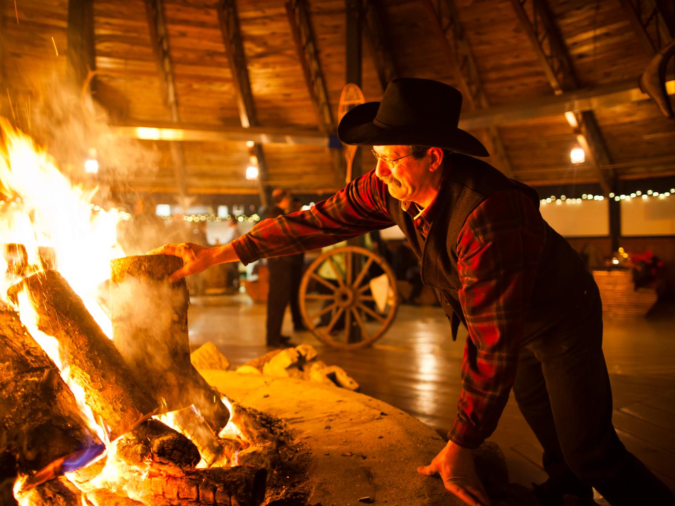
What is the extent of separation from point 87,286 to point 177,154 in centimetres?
757

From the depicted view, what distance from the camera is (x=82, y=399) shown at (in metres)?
1.43

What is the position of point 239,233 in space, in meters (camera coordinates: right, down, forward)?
(-1.82, -0.36, 9.87)

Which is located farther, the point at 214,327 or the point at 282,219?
the point at 214,327

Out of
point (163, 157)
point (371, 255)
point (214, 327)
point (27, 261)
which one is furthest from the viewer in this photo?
point (163, 157)

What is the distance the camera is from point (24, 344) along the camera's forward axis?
54.9 inches

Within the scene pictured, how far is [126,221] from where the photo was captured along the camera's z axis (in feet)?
24.9

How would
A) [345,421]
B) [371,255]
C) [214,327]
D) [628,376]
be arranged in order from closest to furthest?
[345,421]
[628,376]
[371,255]
[214,327]

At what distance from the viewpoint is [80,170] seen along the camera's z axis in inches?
285

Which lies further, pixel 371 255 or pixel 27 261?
pixel 371 255

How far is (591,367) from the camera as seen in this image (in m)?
1.40

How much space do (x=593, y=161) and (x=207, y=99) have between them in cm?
592

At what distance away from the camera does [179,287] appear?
1.70 m

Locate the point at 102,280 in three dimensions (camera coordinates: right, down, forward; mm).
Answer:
(-809, 96, 1829)

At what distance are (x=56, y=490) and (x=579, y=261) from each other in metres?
1.47

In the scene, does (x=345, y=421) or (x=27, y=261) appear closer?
(x=27, y=261)

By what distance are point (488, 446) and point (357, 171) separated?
10.4ft

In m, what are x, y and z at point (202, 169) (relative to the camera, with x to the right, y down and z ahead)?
(-2.42, -1.49, 9.50)

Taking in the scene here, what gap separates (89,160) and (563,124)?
22.9ft

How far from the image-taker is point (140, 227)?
7.43 metres

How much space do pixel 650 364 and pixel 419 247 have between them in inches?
116

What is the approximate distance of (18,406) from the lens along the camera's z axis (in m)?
1.25

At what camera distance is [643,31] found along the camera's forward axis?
224 inches
